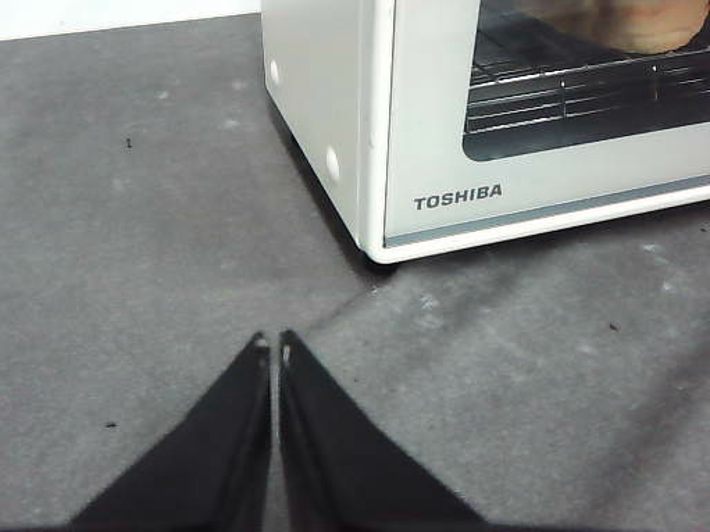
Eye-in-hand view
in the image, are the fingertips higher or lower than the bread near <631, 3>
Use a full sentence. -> The fingertips are lower in the image.
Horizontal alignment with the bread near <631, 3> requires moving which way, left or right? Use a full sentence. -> To line up with the bread near <631, 3>, the gripper must shift right.
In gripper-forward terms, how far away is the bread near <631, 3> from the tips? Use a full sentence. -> For the fingertips to be even with the bread near <631, 3>, the arm must advance 18.5 centimetres.
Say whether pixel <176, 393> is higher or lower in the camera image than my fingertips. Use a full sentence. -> In the camera image, pixel <176, 393> appears lower than the fingertips.
